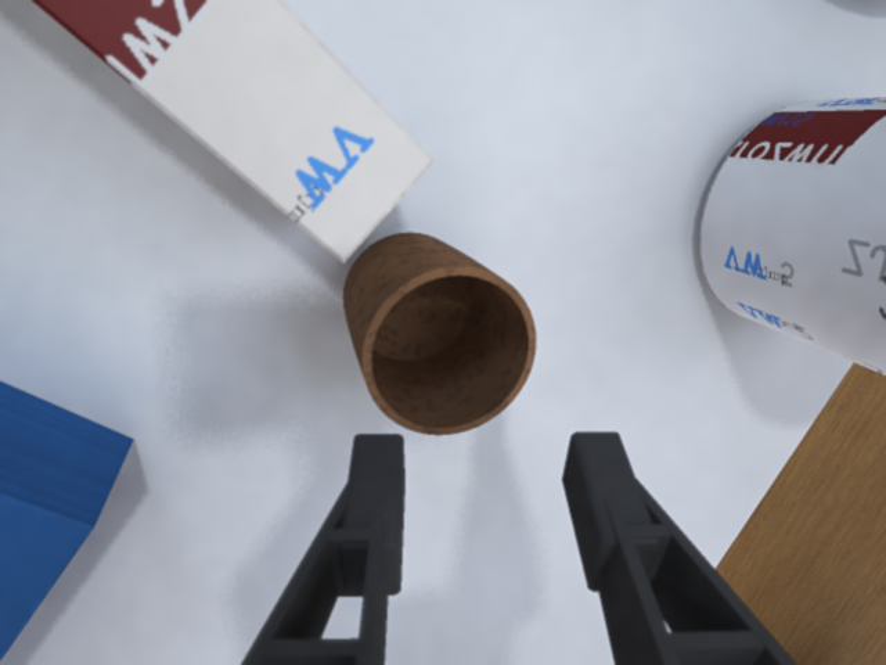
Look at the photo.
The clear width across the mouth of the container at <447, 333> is 3.7 cm.
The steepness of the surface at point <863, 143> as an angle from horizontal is 90°.
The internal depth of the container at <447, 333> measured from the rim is 4.0 cm.
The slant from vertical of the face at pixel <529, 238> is 90°.
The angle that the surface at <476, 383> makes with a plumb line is 0°.
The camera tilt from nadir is 26°.
